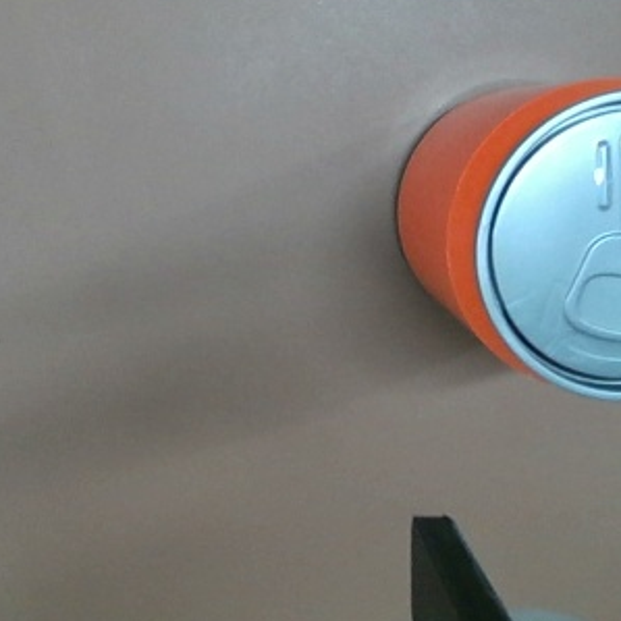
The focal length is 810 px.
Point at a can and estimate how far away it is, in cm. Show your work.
Pixel: (601, 223)
Edge pixels: (596, 79), (596, 395)
Size in pixels = 395 - 79 = 316 px
Physical size ≈ 17.5 cm
Distance = focal length * physical size / size in pixels = 810 * 17.5 / 316 = 44.9 cm
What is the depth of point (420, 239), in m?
0.543
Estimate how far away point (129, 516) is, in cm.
67.1
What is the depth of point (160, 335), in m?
0.647
